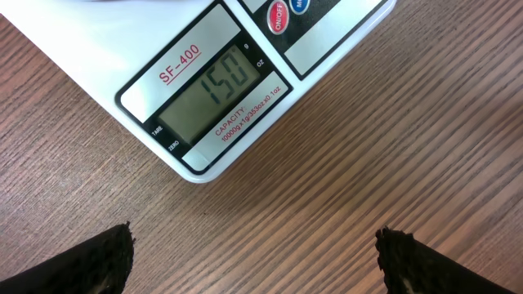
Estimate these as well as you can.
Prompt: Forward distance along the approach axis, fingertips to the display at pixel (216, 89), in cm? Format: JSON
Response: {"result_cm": 5.8}

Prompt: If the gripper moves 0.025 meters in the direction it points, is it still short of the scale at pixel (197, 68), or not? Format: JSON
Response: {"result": true}

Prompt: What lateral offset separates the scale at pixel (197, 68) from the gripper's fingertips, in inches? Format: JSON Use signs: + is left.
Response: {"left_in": 1.2}

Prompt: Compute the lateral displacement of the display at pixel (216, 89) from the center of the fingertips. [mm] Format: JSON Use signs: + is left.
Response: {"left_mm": 22}

